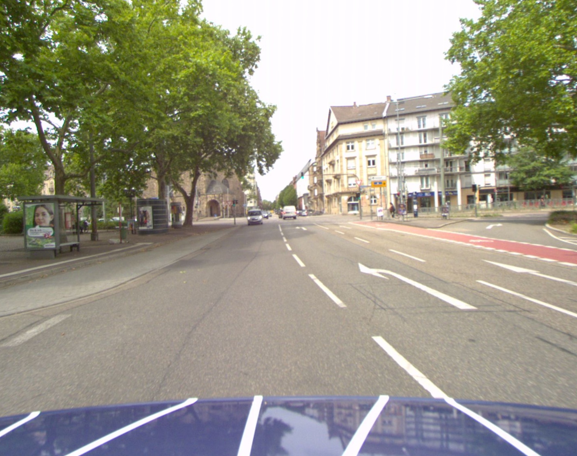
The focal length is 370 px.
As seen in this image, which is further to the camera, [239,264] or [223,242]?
[223,242]

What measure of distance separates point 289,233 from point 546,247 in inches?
541

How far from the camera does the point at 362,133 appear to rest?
73.3m

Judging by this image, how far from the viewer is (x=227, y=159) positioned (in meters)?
42.0

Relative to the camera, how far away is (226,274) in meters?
10.4

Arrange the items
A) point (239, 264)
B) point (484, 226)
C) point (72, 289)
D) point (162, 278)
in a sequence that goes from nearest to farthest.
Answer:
point (72, 289) → point (162, 278) → point (239, 264) → point (484, 226)

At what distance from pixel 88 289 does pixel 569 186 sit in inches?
3059

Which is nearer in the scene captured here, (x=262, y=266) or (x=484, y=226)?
(x=262, y=266)

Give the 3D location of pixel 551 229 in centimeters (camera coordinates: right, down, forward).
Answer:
(1437, 4, 2180)

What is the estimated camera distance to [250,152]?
4171cm

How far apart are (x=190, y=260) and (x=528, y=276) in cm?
1068

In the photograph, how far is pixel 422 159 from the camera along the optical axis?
70.3m

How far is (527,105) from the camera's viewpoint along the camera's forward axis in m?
25.6

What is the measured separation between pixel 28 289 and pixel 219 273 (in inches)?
192

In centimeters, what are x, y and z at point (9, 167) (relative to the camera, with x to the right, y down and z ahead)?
(-4419, -950, 5479)

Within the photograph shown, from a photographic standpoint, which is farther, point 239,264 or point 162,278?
point 239,264

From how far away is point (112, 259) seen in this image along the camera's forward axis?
14.9m

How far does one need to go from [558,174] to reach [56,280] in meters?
69.6

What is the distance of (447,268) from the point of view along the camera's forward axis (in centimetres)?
997

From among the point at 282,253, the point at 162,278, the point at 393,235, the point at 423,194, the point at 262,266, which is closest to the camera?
the point at 162,278

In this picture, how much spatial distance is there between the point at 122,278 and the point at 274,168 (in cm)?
3793

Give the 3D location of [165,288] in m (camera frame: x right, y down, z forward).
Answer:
(-2.92, 1.41, 8.59)

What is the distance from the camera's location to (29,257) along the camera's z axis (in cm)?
1559
